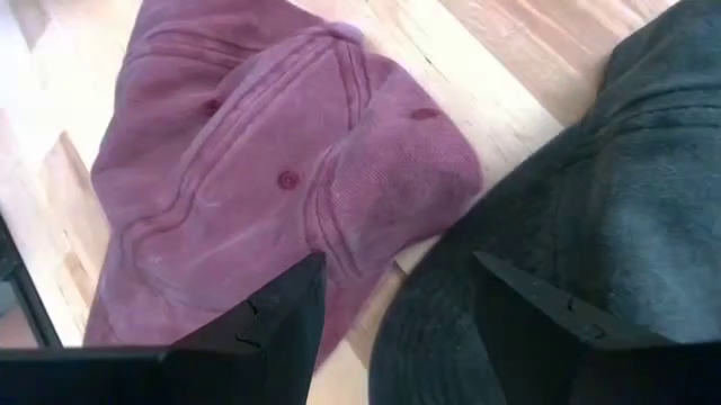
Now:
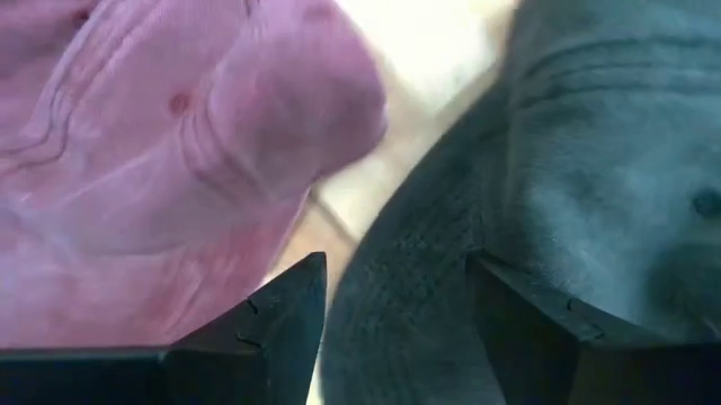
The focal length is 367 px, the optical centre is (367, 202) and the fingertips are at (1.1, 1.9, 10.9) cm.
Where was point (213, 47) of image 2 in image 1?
[317, 131]
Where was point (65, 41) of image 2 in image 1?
[197, 124]
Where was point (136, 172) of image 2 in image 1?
[252, 241]
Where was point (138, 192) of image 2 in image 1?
[258, 261]
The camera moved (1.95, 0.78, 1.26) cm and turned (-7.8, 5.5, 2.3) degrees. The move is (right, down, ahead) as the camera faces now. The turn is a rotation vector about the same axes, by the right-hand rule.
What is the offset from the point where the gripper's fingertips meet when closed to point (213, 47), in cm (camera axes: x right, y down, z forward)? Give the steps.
Same point in image 1: (317, 131)
Lens distortion: small
With the camera's turn undone = (317, 131) rotated by (7.8, -5.5, -2.3) degrees = (274, 78)
Disparity in x = 274 − 213 = 61 px
Pixels from centre = 274 − 367 = -93 px
Depth = (focal length × move right − pixels from centre × move ahead) / disparity = (367 × 1.95 − (-93) × 1.26) / 61 = (715.65 − (-117.18)) / 61 = 832.83 / 61 = 13.7 cm
Right of the camera = (x − centre x) × depth / focal length = (213 − 367) × 13.7 / 367 = -5.7 cm
Down from the camera = (y − centre y) × depth / focal length = (47 − 202) × 13.7 / 367 = -5.8 cm
From the fingertips = (right, down, depth) − fingertips = (-5.7, -5.8, 13.7) − (1.1, 1.9, 10.9) = (-6.8, -7.7, 2.8) cm
Between the fingers? no
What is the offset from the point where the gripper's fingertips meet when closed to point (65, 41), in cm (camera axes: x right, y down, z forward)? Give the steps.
Same point in image 1: (197, 124)
Lens distortion: small
With the camera's turn undone = (197, 124) rotated by (7.8, -5.5, -2.3) degrees = (140, 73)
Disparity in x = 140 − 65 = 75 px
Pixels from centre = 140 − 367 = -227 px
Depth = (focal length × move right − pixels from centre × move ahead) / disparity = (367 × 1.95 − (-227) × 1.26) / 75 = (715.65 − (-286.02)) / 75 = 1001.67 / 75 = 13.4 cm
Right of the camera ≈ -11.2 cm
Down from the camera ≈ -6.0 cm
From the fingertips = (right, down, depth) − fingertips = (-11.2, -6.0, 13.4) − (1.1, 1.9, 10.9) = (-12.3, -7.9, 2.5) cm
Between the fingers? no
